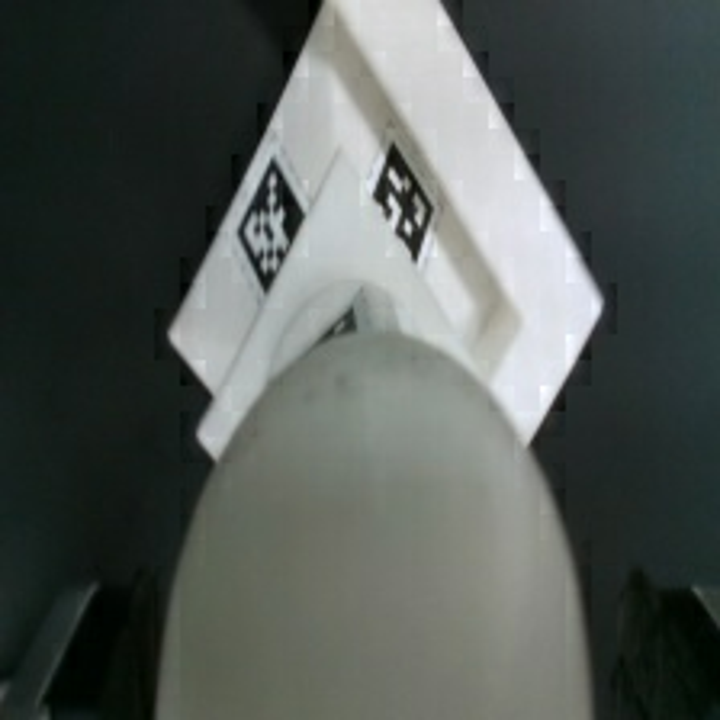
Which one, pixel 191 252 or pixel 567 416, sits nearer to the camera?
pixel 191 252

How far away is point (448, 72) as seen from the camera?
0.505 feet

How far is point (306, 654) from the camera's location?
0.07 meters

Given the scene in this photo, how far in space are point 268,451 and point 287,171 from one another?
0.11 m

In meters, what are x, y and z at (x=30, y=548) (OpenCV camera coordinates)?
(-0.130, 0.043, 0.198)

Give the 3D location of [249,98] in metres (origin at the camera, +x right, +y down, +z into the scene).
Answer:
(-0.040, -0.050, 0.177)

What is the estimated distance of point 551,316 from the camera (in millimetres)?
172

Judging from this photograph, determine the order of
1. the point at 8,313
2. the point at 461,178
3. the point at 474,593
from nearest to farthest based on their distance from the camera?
the point at 474,593
the point at 461,178
the point at 8,313

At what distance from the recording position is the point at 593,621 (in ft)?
0.76

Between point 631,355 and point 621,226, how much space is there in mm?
31

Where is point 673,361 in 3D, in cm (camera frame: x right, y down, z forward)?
(12.9, 0.2, 21.3)

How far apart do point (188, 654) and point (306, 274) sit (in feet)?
0.22

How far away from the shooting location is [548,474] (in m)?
0.22

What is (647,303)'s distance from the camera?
20.7cm

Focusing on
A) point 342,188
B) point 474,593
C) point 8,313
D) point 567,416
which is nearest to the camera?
point 474,593

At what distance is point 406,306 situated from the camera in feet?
0.43

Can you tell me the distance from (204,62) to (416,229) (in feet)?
0.26

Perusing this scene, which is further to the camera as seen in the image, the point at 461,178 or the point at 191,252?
the point at 191,252

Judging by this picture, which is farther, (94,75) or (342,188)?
(94,75)

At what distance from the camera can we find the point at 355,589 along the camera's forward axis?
0.07 metres

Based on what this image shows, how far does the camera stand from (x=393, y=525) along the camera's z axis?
0.220ft

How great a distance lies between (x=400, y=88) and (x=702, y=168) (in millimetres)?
130

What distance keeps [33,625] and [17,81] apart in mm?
119
